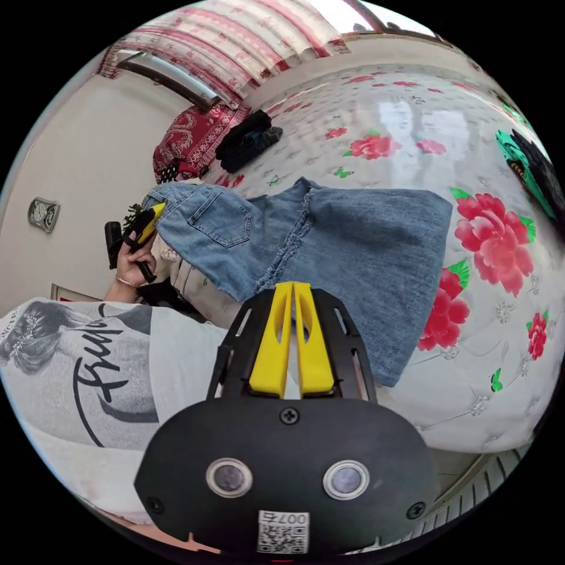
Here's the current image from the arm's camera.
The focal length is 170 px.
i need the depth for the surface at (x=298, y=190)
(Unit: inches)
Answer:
16.2
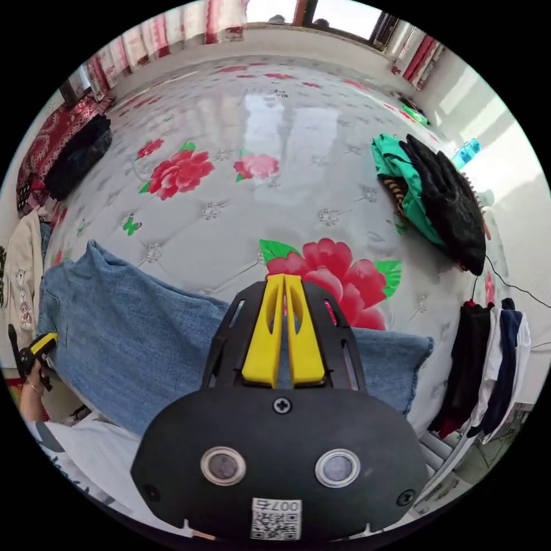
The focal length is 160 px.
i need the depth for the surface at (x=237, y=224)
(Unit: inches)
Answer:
10.6
